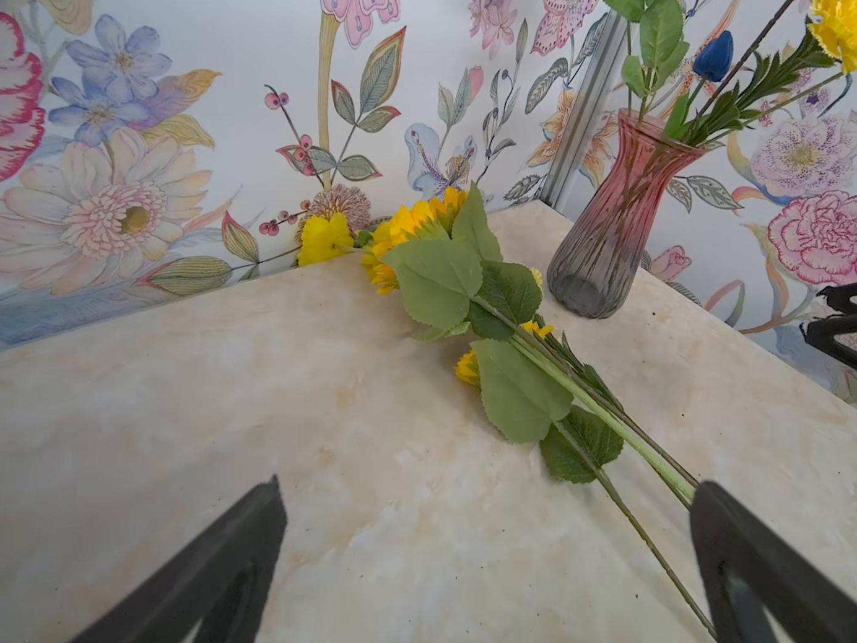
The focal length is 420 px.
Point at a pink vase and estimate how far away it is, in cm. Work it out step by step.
Location: (599, 254)
Edges: (567, 308), (662, 130)
Apparent size = √((662 − 567)² + (308 − 130)²) = 202 px
True size ≈ 21.3 cm
Distance = focal length × true size ÷ apparent size = 420 × 21.3 ÷ 202 = 44.3 cm
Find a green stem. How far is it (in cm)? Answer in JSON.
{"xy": [603, 478], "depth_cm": 31.6}
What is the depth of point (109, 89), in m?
0.268
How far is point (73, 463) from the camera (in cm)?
24.1
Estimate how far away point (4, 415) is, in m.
0.248
